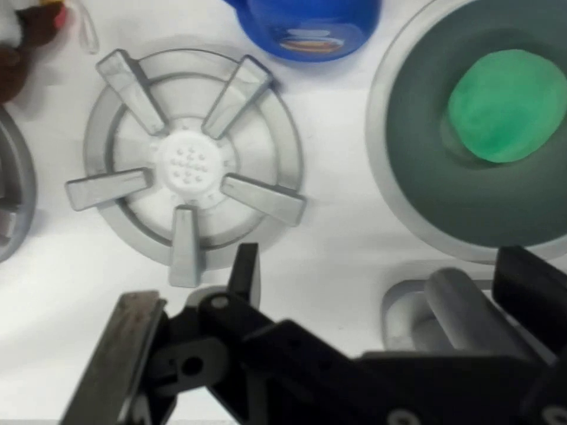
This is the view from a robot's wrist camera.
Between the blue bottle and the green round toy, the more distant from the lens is the green round toy.
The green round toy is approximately 6.5 cm in width.
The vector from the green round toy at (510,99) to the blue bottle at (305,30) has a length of 14.6 cm.
